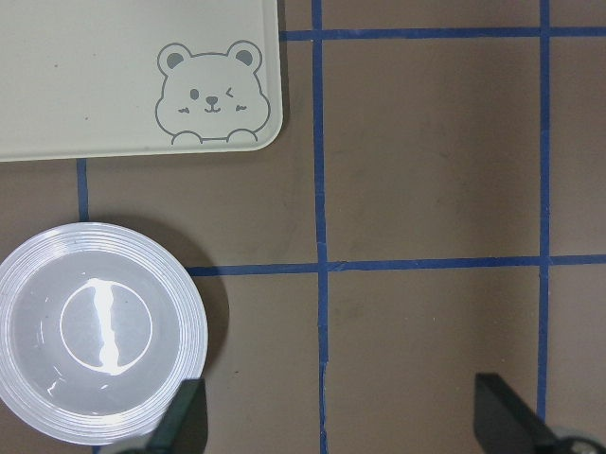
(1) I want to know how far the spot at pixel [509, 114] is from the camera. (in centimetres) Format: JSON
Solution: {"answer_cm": 45.8}
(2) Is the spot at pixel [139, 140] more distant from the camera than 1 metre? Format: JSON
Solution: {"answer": false}
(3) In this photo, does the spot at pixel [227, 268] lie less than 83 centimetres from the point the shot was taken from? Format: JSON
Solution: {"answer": true}
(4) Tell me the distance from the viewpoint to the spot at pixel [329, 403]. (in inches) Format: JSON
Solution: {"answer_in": 18.7}
